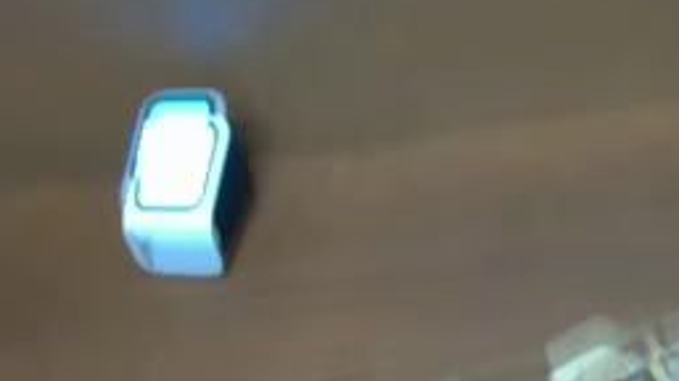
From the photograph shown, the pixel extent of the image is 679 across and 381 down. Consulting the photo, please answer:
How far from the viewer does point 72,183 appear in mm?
915

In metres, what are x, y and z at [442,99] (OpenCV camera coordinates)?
(0.095, -0.082, 0.774)

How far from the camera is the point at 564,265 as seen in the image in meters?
0.65

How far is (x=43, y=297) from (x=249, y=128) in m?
0.25

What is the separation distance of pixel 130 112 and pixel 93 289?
0.586 feet

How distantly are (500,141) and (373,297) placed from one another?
0.19 meters

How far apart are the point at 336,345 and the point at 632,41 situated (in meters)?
0.34

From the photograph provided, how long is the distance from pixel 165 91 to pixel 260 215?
15.2cm

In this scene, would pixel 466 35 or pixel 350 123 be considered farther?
pixel 350 123

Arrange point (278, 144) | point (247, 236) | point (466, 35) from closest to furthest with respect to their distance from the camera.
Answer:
1. point (466, 35)
2. point (247, 236)
3. point (278, 144)

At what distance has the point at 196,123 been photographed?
766mm

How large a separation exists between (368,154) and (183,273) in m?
0.20

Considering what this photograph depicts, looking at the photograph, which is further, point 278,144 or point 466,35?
point 278,144

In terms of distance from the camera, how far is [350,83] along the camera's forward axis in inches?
30.68

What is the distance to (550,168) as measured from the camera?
2.364ft

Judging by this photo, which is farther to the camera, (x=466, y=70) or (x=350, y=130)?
(x=350, y=130)

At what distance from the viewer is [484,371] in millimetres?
610

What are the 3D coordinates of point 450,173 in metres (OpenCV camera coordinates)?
(0.099, -0.015, 0.753)

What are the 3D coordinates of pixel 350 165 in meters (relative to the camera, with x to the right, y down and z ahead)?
(0.012, -0.023, 0.802)

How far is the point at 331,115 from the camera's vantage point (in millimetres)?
812

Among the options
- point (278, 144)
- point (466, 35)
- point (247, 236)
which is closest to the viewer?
point (466, 35)

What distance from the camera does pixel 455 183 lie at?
744 millimetres

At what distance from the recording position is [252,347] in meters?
0.69
